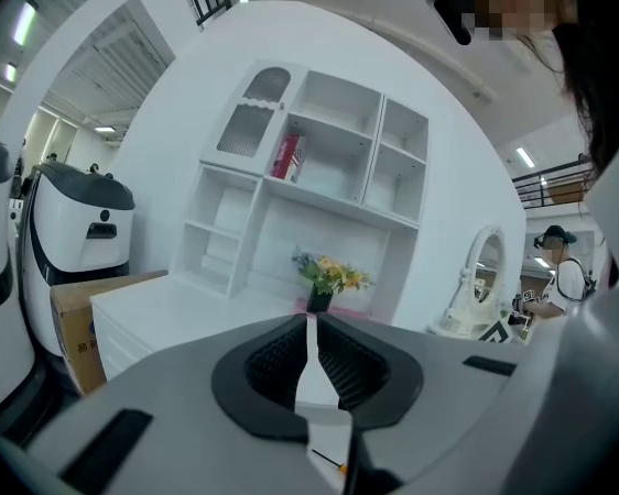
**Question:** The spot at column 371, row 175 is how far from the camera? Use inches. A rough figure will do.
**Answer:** Close to 25 inches.

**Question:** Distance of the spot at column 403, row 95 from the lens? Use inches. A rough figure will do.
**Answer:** Depth: 34 inches.

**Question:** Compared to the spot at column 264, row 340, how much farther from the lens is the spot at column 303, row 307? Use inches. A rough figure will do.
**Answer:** It's 27 inches deeper.

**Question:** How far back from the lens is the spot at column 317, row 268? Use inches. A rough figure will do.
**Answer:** It's roughly 29 inches from the lens.

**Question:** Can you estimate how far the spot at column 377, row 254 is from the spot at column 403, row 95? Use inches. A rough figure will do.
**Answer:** Roughly 48 inches.

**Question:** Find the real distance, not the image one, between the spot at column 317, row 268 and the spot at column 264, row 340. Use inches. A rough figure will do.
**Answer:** Looks like 26 inches.

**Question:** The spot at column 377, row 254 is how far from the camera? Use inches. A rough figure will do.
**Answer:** Looks like 36 inches.

